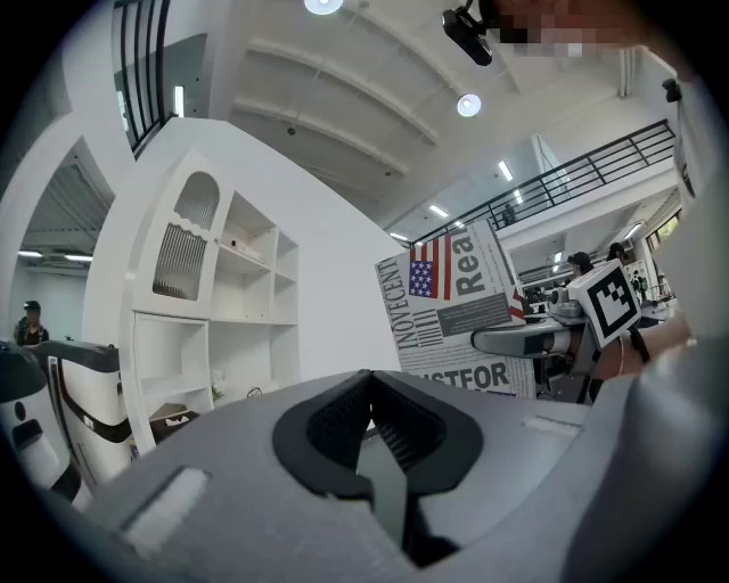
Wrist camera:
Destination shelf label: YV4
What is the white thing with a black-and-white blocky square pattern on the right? It is a panel with a square visual marker on it.
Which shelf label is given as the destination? Shelf label YV4
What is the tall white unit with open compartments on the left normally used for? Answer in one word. Storage
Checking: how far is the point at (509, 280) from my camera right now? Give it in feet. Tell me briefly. Looks like 0.5 feet.
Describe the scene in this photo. A wide, round view looks past a gripper with black jaws into a bright indoor space with a high white ceiling. A white shelving unit stands against the wall on the left, and a surface with a newspaper-style print is near the middle. A few people and some equipment can be seen in the background.
